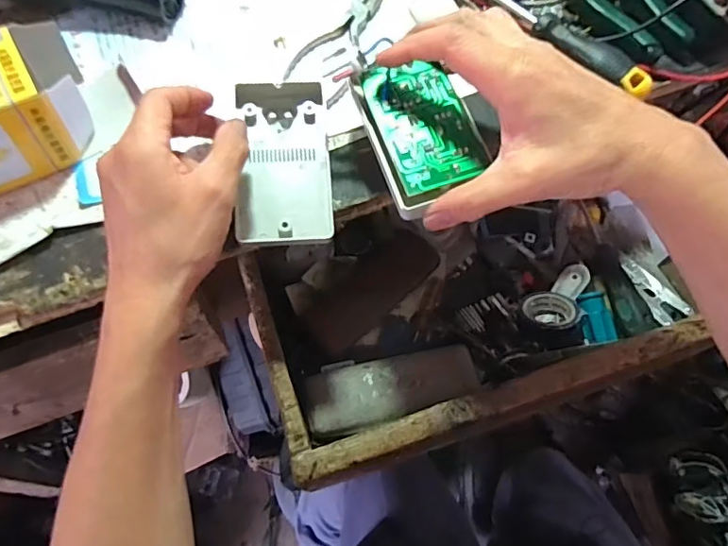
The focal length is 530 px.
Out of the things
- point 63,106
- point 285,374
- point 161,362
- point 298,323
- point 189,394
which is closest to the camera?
point 161,362

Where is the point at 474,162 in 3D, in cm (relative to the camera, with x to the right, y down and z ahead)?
(6.7, -6.7, 32.9)

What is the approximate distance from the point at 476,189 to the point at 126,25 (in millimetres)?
331

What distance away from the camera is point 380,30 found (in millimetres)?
453

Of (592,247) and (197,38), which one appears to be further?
(592,247)

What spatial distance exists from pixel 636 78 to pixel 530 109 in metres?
0.144

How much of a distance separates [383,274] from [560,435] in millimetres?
701

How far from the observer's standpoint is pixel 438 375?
46.6 centimetres

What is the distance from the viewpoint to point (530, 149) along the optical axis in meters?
0.297

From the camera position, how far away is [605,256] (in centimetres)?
52.8

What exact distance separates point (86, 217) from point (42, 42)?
12.7 centimetres

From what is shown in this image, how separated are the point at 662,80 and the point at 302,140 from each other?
0.284 metres

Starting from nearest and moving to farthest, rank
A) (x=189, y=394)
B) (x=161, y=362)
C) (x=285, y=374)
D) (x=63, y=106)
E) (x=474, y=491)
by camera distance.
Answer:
(x=161, y=362) < (x=63, y=106) < (x=285, y=374) < (x=189, y=394) < (x=474, y=491)

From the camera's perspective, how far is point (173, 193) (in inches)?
11.44

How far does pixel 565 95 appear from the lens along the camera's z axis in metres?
0.290

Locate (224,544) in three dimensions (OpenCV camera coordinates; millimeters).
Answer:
(-263, 510, 987)

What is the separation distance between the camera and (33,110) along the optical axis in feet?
1.053

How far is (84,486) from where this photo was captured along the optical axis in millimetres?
277

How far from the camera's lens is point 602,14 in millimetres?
436

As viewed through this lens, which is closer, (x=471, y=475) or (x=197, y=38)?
(x=197, y=38)

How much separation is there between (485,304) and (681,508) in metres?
0.589

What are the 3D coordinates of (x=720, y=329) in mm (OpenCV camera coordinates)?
(212, 34, 330)

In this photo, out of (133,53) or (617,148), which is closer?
(617,148)
